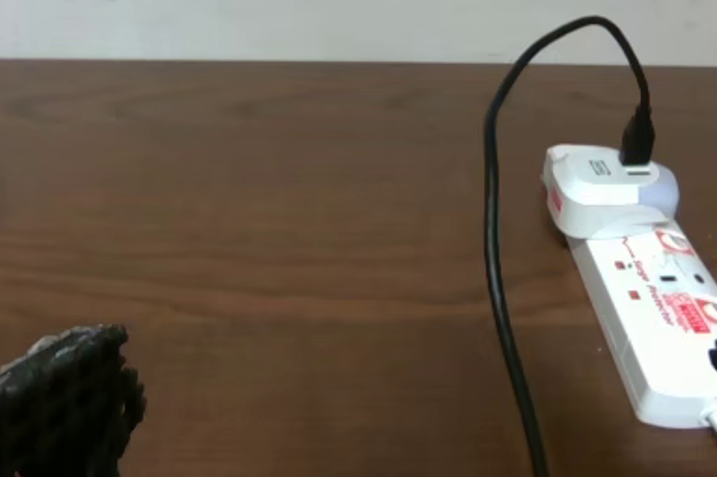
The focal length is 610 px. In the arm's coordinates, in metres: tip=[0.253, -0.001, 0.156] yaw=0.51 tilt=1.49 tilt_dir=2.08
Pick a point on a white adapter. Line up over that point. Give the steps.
White adapter: pixel (600, 177)
Where the gripper would land: below the image
Offset right in the image: about 0.107 m
Offset up in the image: about 0.223 m
Image right, in the arm's axes = (cos(yaw), sin(yaw)) = (cos(0.51), sin(0.51)) = (0.873, 0.488)
Image up, in the arm's axes = (-sin(yaw), cos(yaw)) = (-0.488, 0.873)
Move = offset right * image right + offset up * image up = 0.107 * (0.873, 0.488) + 0.223 * (-0.488, 0.873) = (-0.015, 0.247) m
New position = tip + move = (0.253, -0.001) + (-0.015, 0.247) = (0.238, 0.246) m
Distance to move = sqrt((-0.015)^2 + 0.247^2) = 0.247 m
Lined up to begin with (within 0.02 m)? 0.247 >= 0.02, so no
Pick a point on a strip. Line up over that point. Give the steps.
Strip: pixel (665, 312)
Where the gripper would land: below the image
Offset right in the image: about 0.127 m
Offset up in the image: about 0.156 m
Image right, in the arm's axes = (cos(yaw), sin(yaw)) = (cos(0.51), sin(0.51)) = (0.873, 0.488)
Image up, in the arm's axes = (-sin(yaw), cos(yaw)) = (-0.488, 0.873)
Move = offset right * image right + offset up * image up = 0.127 * (0.873, 0.488) + 0.156 * (-0.488, 0.873) = (0.035, 0.198) m
New position = tip + move = (0.253, -0.001) + (0.035, 0.198) = (0.288, 0.197) m
Distance to move = sqrt(0.035^2 + 0.198^2) = 0.201 m
Lined up to begin with (within 0.02 m)? 0.201 >= 0.02, so no
